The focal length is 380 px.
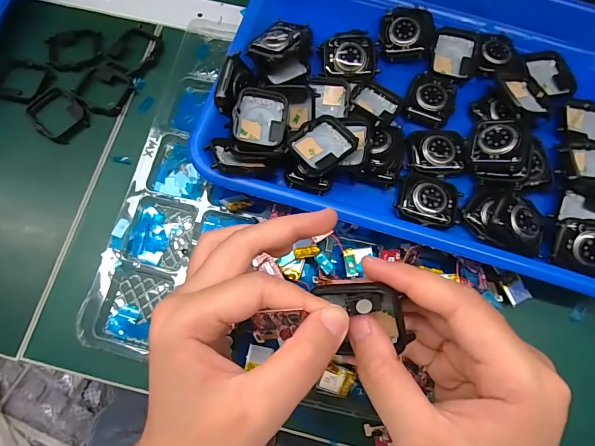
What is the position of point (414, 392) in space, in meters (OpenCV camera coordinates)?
(0.047, 0.068, 0.157)

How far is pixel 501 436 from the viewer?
0.482ft

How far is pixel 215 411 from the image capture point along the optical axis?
14.4 centimetres

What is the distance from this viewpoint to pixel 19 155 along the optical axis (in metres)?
0.281

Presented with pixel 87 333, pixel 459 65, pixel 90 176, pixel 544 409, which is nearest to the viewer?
pixel 544 409

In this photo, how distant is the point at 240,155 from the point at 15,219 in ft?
0.578

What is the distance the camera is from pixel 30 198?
0.902ft

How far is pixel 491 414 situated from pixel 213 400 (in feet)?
0.347

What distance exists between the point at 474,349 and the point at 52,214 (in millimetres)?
286

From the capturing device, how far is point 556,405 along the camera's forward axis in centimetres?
14.2

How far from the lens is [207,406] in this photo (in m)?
0.145

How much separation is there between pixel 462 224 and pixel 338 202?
92mm

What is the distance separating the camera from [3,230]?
0.268 metres

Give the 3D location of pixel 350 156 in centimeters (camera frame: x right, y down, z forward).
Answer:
(3.7, -4.7, 26.4)

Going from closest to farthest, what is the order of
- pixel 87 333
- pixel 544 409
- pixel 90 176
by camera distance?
1. pixel 544 409
2. pixel 87 333
3. pixel 90 176

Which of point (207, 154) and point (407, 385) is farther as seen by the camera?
point (207, 154)

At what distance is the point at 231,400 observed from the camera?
0.475 feet

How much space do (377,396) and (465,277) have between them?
0.139m

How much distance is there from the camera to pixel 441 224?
0.272m

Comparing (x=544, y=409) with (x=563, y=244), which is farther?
(x=563, y=244)

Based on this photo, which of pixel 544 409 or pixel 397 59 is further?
pixel 397 59

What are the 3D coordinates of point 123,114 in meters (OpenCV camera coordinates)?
(-0.146, -0.091, 0.304)

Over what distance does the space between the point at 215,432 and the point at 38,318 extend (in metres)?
0.195
